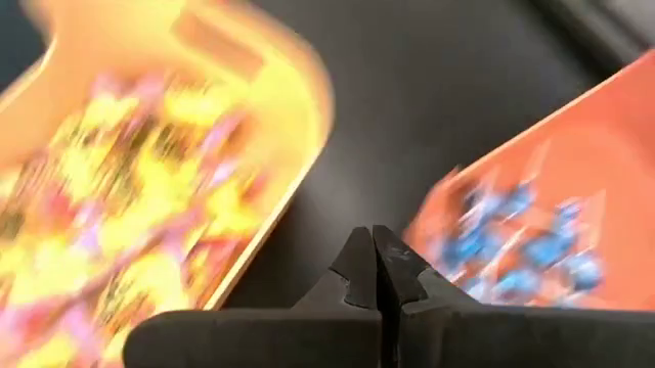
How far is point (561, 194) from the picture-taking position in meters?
0.281

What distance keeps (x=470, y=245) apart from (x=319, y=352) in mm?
256

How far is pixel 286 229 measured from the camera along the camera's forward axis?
26.5cm

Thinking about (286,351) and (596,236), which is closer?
(286,351)

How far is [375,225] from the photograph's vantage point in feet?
0.886

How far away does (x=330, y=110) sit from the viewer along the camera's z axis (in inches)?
11.65

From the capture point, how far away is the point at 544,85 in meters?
0.316

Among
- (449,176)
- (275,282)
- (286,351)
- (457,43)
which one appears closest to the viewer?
(286,351)

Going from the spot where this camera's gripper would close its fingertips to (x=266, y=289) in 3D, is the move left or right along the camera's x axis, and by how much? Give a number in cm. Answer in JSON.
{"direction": "left", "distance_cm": 6.0}

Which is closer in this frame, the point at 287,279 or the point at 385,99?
the point at 287,279

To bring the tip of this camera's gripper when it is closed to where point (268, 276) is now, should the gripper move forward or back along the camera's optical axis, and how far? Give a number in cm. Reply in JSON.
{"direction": "forward", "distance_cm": 14.5}

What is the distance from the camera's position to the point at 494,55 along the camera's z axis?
1.058 ft

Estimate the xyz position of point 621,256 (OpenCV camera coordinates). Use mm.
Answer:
(236, 58, 267)

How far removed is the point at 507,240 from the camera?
0.872 feet

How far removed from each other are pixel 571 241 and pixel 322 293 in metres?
0.286

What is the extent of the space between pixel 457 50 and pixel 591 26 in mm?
132

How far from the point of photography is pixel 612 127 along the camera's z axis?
0.286 meters

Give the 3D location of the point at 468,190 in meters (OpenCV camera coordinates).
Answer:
(0.111, 0.004, 0.270)

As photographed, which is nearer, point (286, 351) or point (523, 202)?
point (286, 351)

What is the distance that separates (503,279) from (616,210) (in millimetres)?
123

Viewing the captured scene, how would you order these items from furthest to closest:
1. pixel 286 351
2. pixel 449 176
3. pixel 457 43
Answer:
pixel 457 43, pixel 449 176, pixel 286 351

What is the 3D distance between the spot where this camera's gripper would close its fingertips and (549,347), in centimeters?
7.6

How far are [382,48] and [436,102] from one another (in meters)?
0.074

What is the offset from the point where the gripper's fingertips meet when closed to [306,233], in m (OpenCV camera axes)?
(-0.031, 0.020, 0.156)

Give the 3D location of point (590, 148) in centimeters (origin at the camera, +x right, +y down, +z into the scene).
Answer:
(23.0, -3.3, 29.3)

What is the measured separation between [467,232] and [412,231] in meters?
0.043

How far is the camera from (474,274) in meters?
0.258
